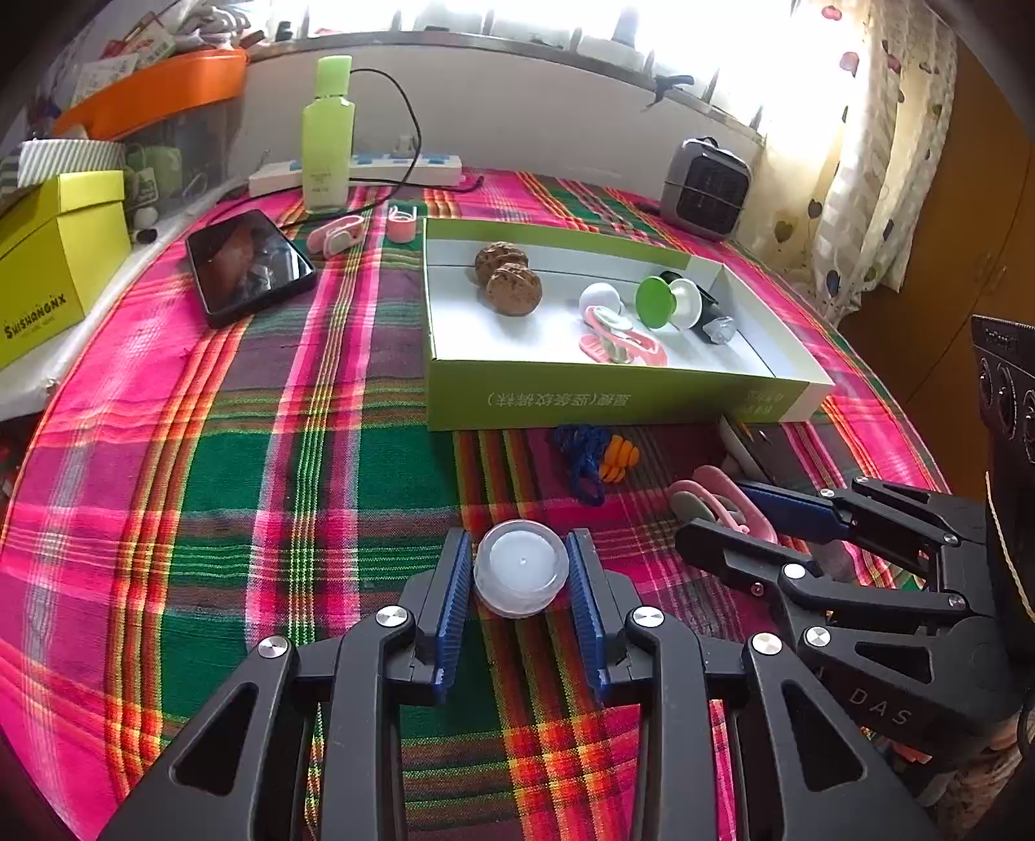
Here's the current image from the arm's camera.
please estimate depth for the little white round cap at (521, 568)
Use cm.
I'd estimate 11.0 centimetres.

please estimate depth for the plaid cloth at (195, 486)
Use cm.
I'd estimate 11.8 centimetres.

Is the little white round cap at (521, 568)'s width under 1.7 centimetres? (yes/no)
no

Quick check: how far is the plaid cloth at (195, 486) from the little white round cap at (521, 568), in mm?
roughly 129 millimetres

